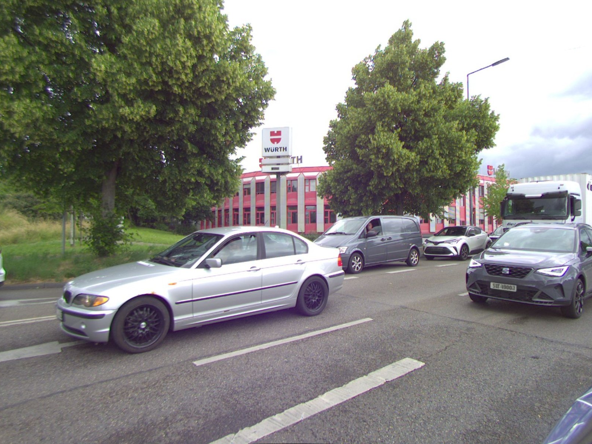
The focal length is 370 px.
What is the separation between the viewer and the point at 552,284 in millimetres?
5780

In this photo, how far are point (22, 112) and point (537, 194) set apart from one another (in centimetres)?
1737

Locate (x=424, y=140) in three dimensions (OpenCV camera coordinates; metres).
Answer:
(5.97, -3.63, 16.99)

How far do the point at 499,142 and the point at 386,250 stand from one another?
11.3m

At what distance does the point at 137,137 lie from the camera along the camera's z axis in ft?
32.2

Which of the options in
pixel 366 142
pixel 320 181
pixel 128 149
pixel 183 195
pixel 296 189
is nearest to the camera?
pixel 128 149

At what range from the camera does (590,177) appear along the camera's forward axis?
610 inches

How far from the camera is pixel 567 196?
15816 mm

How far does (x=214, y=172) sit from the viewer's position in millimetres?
11918

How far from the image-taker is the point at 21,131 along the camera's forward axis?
859cm

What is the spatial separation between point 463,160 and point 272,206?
26417 mm

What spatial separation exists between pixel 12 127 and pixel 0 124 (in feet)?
4.94

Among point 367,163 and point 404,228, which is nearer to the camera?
point 404,228

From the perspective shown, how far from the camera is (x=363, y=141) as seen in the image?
17727 millimetres

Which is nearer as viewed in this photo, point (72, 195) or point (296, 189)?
point (72, 195)

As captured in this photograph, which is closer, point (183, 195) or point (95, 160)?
point (95, 160)

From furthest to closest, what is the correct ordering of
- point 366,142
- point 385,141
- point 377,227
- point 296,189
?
point 296,189
point 366,142
point 385,141
point 377,227

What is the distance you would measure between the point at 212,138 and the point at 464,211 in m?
39.6

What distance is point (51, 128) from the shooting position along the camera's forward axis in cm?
921

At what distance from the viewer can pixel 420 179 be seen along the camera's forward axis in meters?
18.6

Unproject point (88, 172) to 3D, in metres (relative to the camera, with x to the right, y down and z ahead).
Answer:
(-6.38, -1.48, 11.25)

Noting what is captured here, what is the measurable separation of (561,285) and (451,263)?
8.26m

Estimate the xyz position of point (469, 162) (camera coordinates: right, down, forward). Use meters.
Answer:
(8.32, -2.71, 17.61)
